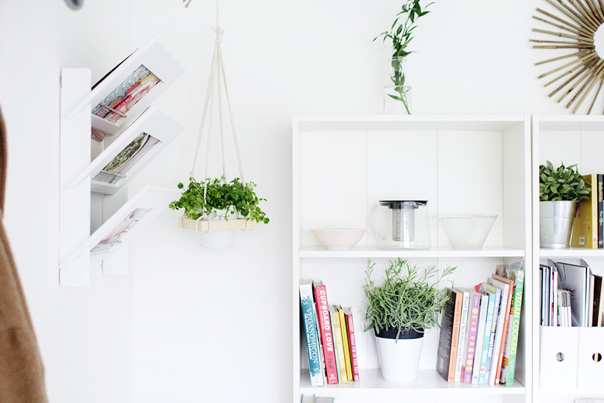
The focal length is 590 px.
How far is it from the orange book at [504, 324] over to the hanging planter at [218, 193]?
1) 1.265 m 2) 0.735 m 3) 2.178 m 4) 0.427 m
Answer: 2
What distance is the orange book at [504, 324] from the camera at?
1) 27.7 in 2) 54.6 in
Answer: 2
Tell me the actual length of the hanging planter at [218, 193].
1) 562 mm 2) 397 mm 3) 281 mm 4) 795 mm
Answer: 1
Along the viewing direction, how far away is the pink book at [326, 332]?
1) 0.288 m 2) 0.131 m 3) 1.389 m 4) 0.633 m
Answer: 3
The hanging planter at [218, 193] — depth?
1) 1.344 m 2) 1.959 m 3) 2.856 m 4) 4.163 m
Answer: 1
